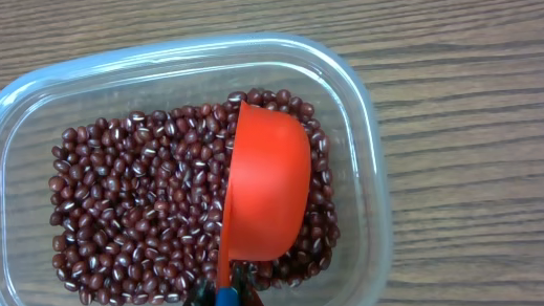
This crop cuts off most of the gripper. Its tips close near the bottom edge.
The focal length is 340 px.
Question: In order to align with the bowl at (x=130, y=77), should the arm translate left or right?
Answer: left

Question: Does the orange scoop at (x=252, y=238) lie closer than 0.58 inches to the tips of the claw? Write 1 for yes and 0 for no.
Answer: 0

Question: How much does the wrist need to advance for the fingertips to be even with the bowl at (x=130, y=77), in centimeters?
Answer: 7.1 centimeters

